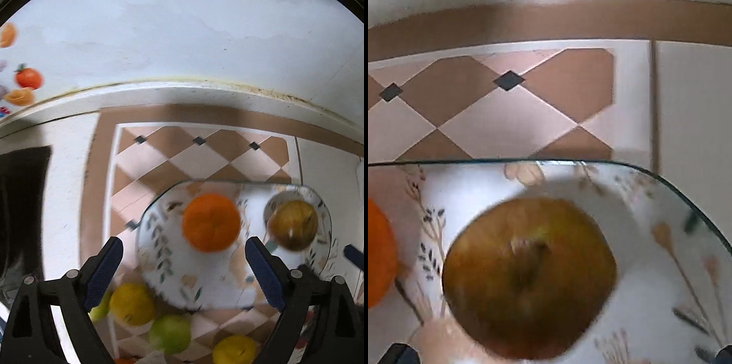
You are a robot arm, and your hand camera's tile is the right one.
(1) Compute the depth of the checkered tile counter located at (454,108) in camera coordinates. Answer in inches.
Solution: 8.3
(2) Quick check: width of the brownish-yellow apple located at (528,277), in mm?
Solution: 54
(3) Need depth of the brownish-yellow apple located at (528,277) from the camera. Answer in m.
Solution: 0.126
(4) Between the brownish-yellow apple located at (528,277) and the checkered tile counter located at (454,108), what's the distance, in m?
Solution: 0.133
